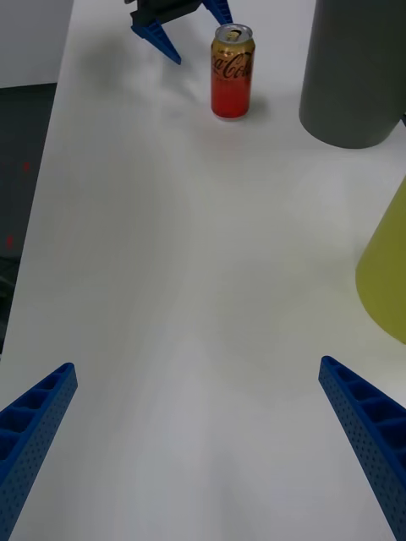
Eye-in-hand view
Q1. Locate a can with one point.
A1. x=231, y=70

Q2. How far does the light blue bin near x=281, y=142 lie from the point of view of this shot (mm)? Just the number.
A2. no light blue bin in this image

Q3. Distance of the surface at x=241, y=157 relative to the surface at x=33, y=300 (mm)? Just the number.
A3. 345

